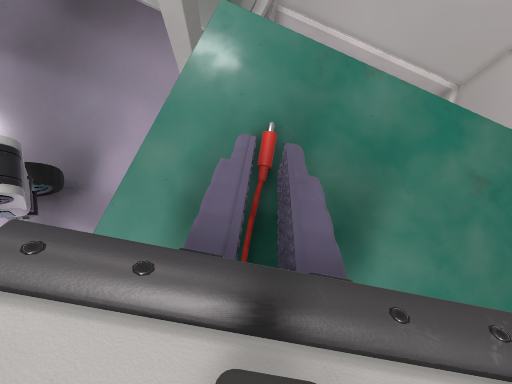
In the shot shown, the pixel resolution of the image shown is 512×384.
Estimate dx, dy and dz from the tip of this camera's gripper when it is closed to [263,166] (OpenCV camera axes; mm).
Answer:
(-2, 4, 28)

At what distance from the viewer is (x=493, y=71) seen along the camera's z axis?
0.904 meters

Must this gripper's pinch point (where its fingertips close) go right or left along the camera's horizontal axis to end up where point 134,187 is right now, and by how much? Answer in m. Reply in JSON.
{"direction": "left", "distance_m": 0.095}

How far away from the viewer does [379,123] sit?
25.6 cm

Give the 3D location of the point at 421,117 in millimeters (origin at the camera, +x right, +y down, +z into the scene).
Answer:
(132, -59, 260)

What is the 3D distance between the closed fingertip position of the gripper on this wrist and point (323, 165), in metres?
0.060

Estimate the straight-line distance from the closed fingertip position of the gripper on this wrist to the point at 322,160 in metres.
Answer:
0.060

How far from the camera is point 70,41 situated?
1.099 meters

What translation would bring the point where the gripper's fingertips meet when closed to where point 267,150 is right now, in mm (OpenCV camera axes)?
(1, -8, 28)

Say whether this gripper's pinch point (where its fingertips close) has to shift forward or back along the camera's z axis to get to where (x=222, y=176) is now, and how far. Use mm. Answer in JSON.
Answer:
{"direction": "back", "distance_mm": 65}

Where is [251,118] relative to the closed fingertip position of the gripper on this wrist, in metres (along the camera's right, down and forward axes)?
(-0.011, -0.034, 0.043)

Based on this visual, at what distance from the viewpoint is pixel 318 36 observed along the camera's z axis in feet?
3.638

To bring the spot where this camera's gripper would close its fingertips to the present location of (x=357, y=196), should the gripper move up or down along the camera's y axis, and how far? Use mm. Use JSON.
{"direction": "down", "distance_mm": 26}

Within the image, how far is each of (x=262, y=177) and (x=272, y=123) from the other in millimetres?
42

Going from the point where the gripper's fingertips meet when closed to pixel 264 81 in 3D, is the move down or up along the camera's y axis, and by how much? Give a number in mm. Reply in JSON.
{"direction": "up", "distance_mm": 64}

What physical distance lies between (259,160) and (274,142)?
18 mm

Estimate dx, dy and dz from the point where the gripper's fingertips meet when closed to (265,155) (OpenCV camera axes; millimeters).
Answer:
(0, -4, 28)

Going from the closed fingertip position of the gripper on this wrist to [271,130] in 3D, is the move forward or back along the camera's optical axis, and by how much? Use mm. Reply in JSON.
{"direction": "forward", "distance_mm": 34}

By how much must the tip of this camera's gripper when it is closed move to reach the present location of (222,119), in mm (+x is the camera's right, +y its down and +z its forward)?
(-33, -33, 41)
